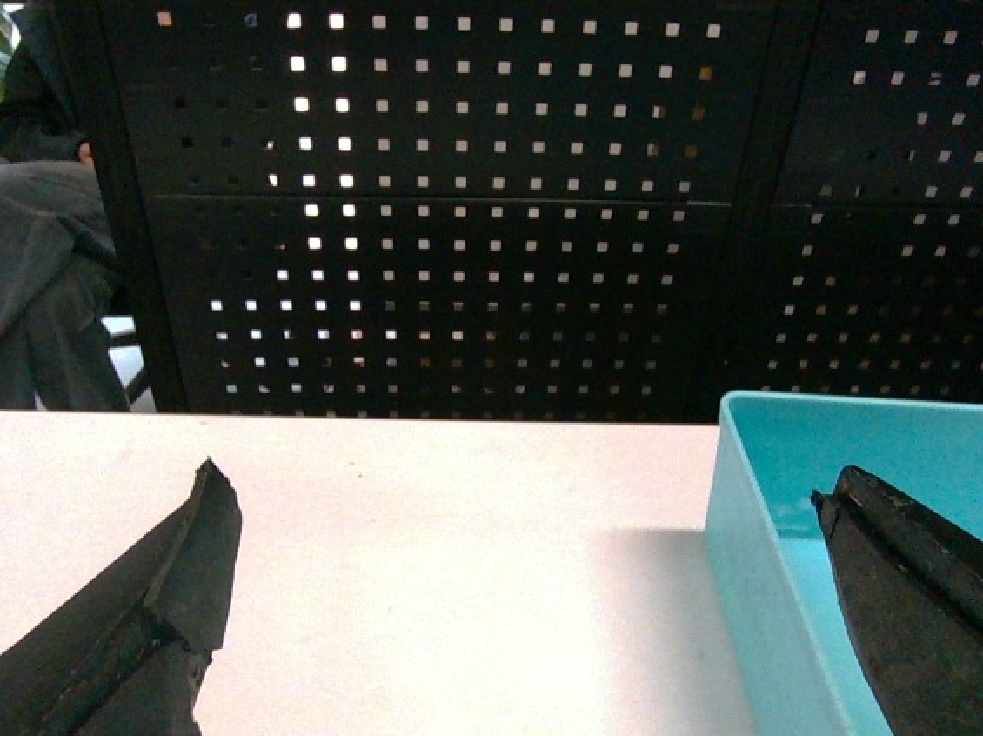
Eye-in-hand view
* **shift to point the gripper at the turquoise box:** Right: 4.6 in, down: 6.3 in.
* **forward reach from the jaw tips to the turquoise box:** 5.0 in.
